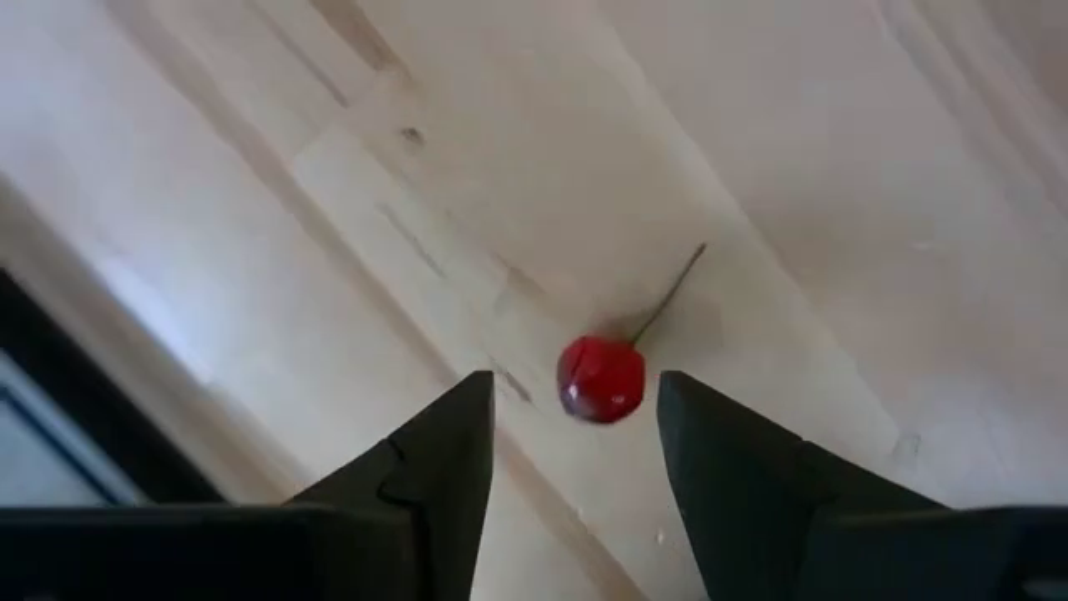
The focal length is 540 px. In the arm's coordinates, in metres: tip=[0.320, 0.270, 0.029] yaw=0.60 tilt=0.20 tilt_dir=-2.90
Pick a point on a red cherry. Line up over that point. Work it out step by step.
Red cherry: pixel (603, 379)
Spot straight below the gripper: (599, 353)
Error right in the picture: about 0.001 m
Error up in the picture: about -0.006 m
Picture right, in the arm's axes = (cos(yaw), sin(yaw)) = (cos(0.60), sin(0.60)) = (0.825, 0.565)
Picture up, in the arm's axes = (-sin(yaw), cos(yaw)) = (-0.565, 0.825)
Move = error right * picture right + error up * picture up = 0.001 * (0.825, 0.565) + (-0.006) * (-0.565, 0.825) = (0.004, -0.004) m
Goal = tip + move = (0.320, 0.270) + (0.004, -0.004) = (0.324, 0.266) m
Distance to move = sqrt(0.004^2 + (-0.004)^2) = 0.006 m
Lined up to begin with (within 0.02 m)? 0.006 < 0.02, so yes
